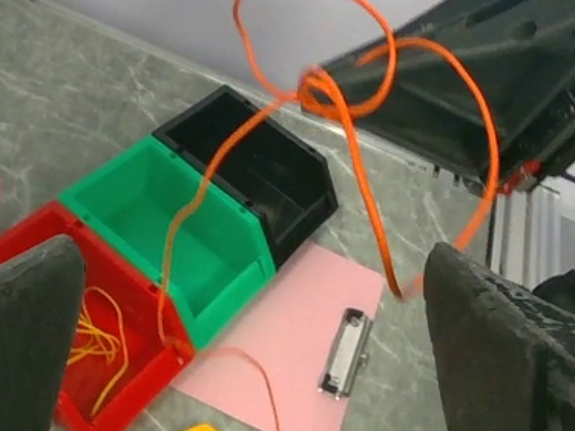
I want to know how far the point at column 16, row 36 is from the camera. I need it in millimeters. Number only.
796
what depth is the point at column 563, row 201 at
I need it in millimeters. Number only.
900
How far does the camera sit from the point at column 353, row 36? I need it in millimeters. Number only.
809
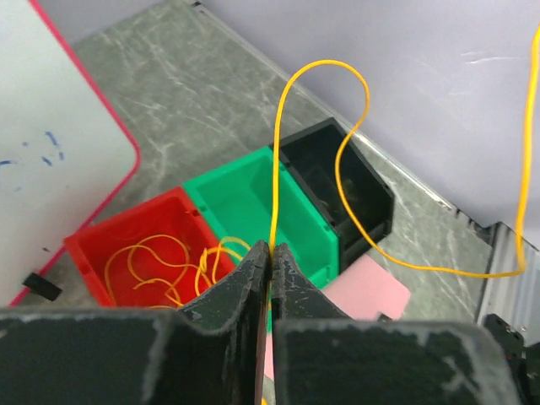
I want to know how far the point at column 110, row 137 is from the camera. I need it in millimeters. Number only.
389
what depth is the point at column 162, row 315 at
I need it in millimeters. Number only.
35
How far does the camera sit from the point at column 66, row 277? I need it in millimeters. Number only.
387
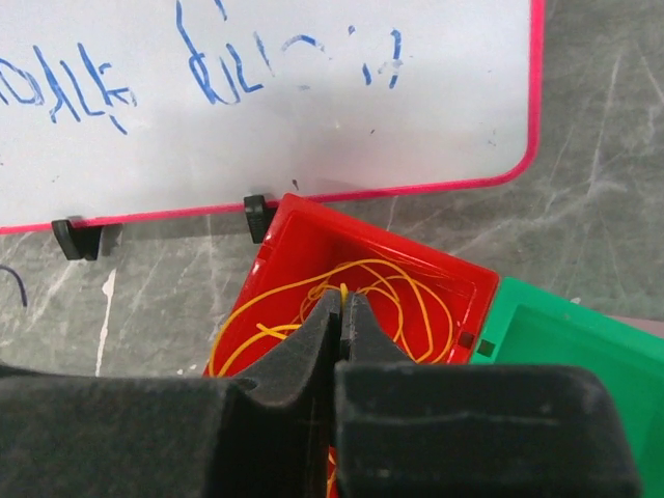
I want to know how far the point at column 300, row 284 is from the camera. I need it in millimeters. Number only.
278
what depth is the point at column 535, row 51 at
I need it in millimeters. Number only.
205
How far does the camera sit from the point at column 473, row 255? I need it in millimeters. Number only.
290
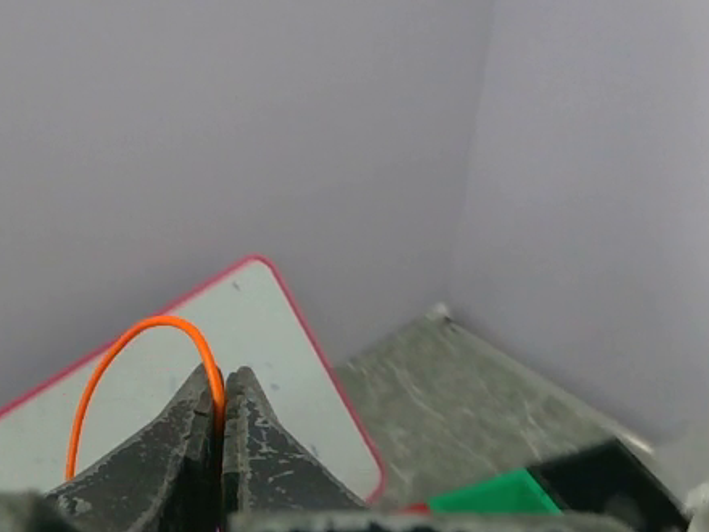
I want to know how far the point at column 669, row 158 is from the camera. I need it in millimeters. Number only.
814
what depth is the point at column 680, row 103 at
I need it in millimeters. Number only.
785
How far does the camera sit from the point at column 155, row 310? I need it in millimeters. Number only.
711
